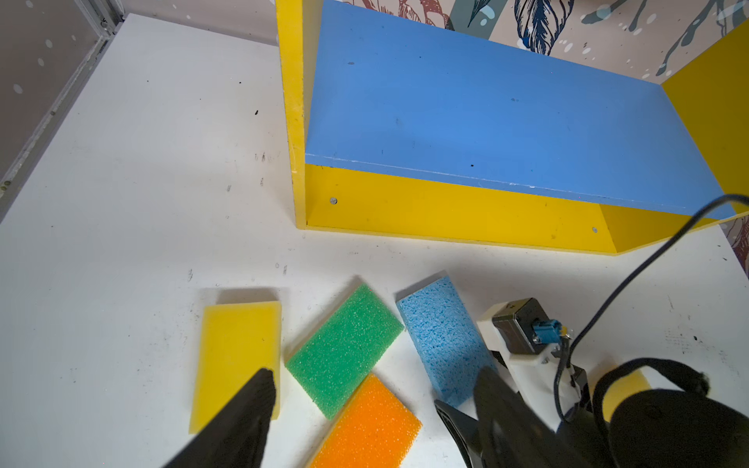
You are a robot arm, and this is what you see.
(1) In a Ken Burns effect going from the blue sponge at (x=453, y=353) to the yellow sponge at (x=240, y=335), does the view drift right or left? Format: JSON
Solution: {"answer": "left"}
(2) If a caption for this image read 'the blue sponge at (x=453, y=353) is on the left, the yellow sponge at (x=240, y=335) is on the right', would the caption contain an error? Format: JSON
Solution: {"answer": "yes"}
